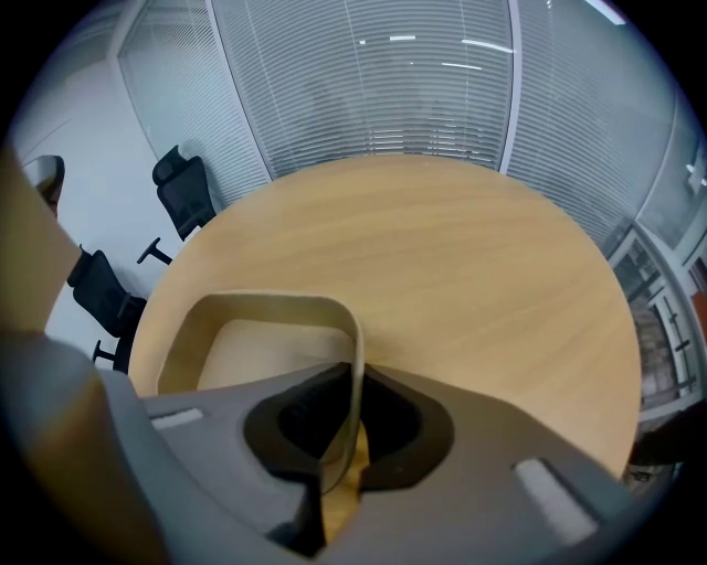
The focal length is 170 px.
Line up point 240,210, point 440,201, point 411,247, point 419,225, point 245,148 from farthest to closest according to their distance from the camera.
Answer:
point 245,148 → point 240,210 → point 440,201 → point 419,225 → point 411,247

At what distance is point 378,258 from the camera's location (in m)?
0.186

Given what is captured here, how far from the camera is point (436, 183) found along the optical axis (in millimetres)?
310

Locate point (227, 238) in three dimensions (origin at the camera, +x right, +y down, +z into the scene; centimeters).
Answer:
(-27.1, -8.6, 29.6)

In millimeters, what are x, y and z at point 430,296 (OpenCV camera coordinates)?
(70, 16, 147)

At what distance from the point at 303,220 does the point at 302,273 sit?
0.131m

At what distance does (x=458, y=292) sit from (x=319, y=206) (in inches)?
10.80

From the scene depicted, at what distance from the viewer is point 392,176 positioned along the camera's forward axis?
0.364m

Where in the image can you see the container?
(259, 349)

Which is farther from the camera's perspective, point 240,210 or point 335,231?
point 240,210

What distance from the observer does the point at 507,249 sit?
16.7cm

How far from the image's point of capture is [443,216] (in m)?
0.224

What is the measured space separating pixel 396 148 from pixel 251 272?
706 mm

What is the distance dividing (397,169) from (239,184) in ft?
3.331

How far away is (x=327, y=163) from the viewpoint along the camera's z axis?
56.7 centimetres

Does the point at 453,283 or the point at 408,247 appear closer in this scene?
the point at 453,283

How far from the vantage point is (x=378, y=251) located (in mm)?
194

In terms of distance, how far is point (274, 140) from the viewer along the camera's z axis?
2.027ft
